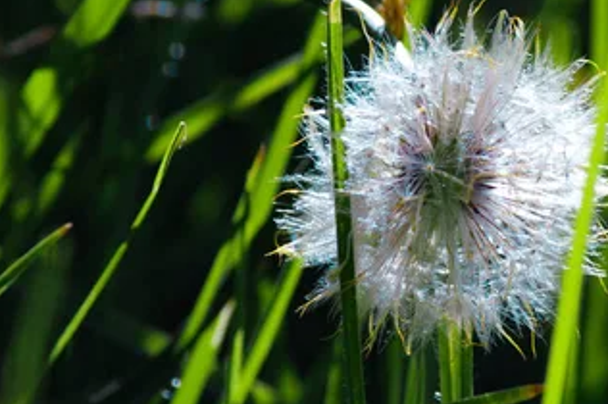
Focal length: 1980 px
(1) How far is the green grass blade at (349,287) from where the picture was taken?
a: 11.6 cm b: 33.1 cm c: 19.6 cm d: 6.8 cm
Solution: c
(2) How far is the dandelion seed at (455,183) from me, looking through this camera?
a: 30.0 cm b: 60.5 cm c: 21.1 cm d: 42.6 cm
Solution: c
(3) Looking at this photo, is pixel (118,126) farther from the camera than pixel (430,114)?
a: No b: Yes
Solution: b
